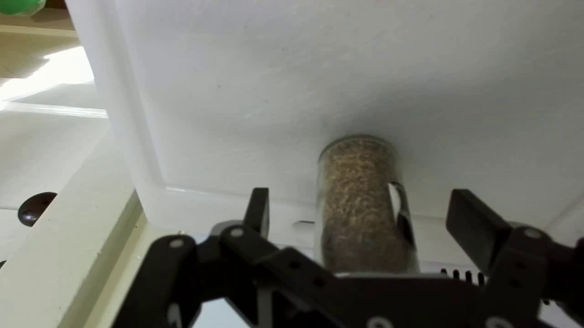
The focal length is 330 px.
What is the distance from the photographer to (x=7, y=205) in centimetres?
55.7

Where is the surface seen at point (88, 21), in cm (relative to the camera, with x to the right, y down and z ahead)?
(-8.6, -6.1, 14.1)

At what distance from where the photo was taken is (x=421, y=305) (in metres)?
0.085

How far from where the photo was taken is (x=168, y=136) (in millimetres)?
184

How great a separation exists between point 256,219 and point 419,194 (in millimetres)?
116

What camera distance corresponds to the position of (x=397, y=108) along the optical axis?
0.157 m

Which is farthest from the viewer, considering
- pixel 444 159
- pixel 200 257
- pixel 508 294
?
pixel 444 159

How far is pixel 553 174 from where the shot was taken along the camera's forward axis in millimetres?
180

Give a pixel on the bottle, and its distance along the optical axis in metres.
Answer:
[362,205], 0.135 metres

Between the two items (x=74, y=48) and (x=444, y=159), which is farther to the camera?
(x=74, y=48)

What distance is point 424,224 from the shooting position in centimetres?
22.2

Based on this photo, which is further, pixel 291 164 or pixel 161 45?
pixel 291 164

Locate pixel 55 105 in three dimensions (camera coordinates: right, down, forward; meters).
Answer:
(-0.540, -0.135, 0.760)

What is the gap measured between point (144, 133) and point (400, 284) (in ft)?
0.499

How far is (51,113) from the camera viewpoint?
2.429 feet

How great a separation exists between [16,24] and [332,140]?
129.9 centimetres

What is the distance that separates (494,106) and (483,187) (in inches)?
2.31

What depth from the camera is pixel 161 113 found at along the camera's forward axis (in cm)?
17.2
